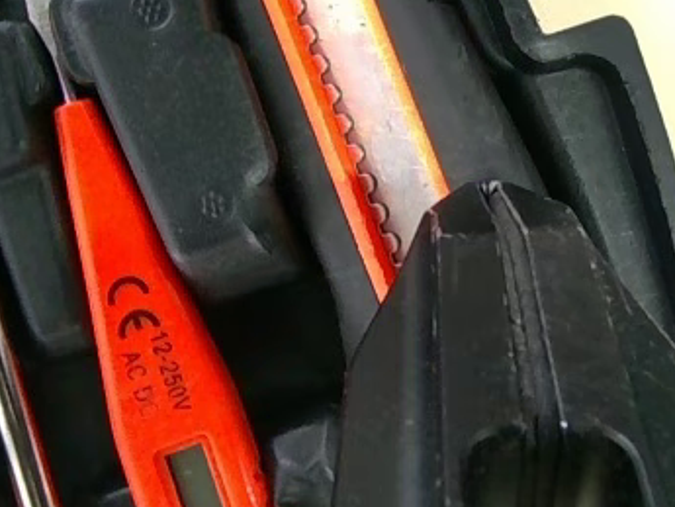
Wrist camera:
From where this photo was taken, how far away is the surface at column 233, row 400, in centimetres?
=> 10.7 cm
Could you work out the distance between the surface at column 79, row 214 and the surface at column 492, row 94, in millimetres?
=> 59 mm
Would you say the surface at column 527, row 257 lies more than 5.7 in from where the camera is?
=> No
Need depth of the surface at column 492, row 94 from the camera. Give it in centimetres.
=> 10.7 cm
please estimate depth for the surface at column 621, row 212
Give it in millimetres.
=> 107 mm
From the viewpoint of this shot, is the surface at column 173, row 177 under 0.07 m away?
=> No
